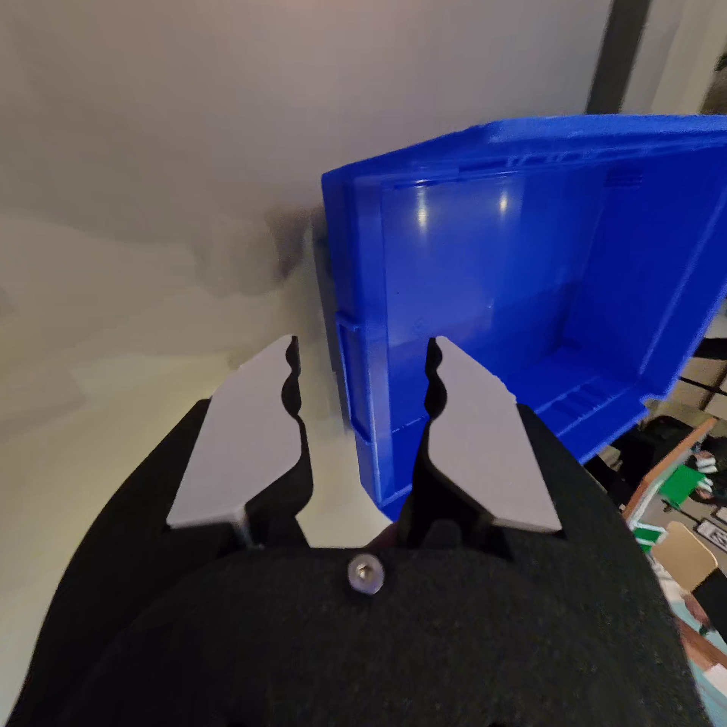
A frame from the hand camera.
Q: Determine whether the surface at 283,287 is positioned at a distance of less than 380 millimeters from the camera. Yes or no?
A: Yes
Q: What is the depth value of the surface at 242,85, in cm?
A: 12 centimeters
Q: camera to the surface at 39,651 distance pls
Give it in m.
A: 0.04 meters
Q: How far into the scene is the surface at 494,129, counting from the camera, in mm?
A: 77 millimeters
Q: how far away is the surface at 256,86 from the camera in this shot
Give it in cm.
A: 13 centimeters
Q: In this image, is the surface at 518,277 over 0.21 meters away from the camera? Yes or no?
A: Yes
